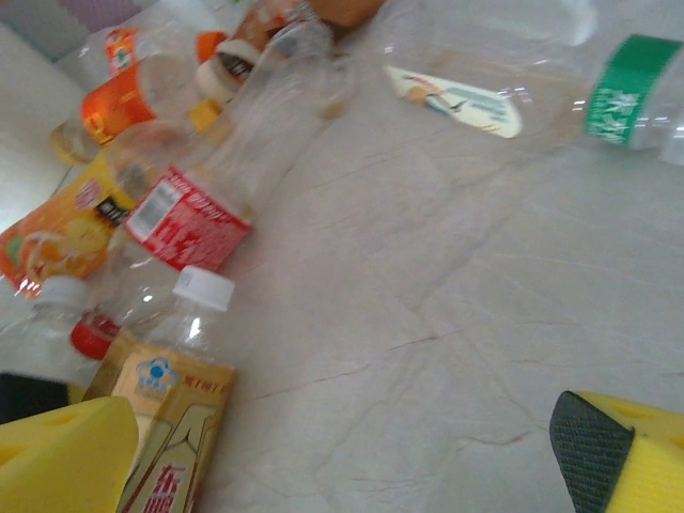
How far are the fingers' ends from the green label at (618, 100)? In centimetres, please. 15.4 centimetres, roughly.
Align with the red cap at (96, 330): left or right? It's left for the red cap at (96, 330).
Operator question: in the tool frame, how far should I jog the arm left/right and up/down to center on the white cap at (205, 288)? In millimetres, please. Go 71 millimetres left and 39 millimetres down.
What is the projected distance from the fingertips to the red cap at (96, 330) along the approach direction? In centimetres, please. That'd be 14.0 centimetres.
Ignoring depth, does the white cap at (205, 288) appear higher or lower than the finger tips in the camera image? In the camera image, the white cap at (205, 288) appears higher than the finger tips.
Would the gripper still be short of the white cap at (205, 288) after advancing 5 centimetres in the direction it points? yes
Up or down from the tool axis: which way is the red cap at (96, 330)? Move the gripper down.
